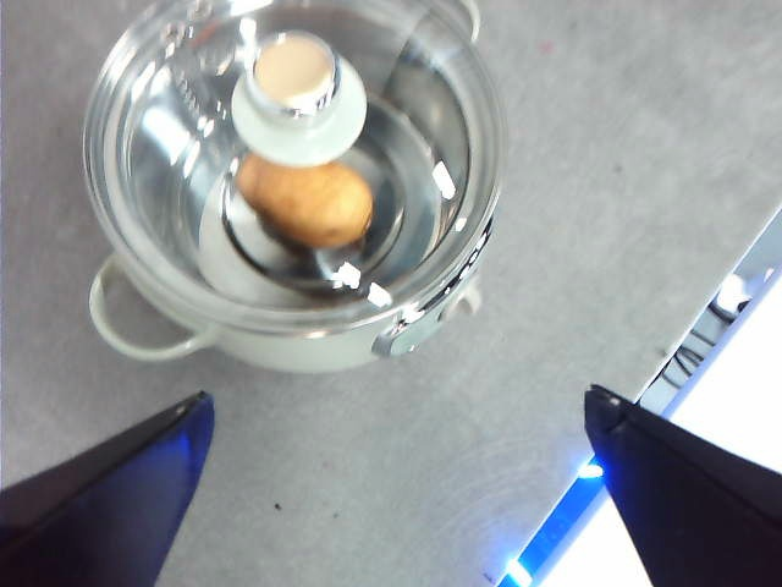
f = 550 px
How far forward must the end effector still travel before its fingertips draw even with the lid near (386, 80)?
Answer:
around 31.6 centimeters
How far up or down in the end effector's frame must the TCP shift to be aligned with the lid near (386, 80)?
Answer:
7.6 centimeters up
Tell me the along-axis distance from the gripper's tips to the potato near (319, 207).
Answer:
around 22.8 centimeters
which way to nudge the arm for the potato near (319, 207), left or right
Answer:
left
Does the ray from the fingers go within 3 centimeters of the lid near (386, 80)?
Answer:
no
